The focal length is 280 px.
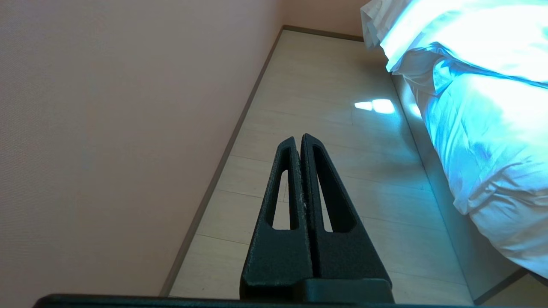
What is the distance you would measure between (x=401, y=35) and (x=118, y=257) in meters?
1.354

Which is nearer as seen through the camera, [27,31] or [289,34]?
[27,31]

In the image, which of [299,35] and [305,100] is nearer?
[305,100]

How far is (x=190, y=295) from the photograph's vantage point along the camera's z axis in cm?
77.9

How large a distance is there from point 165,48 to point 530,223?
2.577 ft

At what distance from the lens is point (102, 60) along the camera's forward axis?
38.9cm

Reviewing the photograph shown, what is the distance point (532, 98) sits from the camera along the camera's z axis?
58.7cm

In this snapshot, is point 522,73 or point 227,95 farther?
point 227,95

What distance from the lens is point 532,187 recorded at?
1.612 feet

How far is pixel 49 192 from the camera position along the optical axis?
338 millimetres

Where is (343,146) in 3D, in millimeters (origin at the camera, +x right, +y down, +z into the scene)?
(325, -53, 1345)

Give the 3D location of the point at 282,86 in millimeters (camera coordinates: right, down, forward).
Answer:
(42, -434, 1713)

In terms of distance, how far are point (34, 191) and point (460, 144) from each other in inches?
33.03

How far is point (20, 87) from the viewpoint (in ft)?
0.925

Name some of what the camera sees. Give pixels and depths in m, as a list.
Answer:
- duvet (471, 42): 0.711 m

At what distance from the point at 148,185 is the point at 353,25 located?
245.7 centimetres

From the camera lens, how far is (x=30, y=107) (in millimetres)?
295

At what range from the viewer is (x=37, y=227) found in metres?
0.328
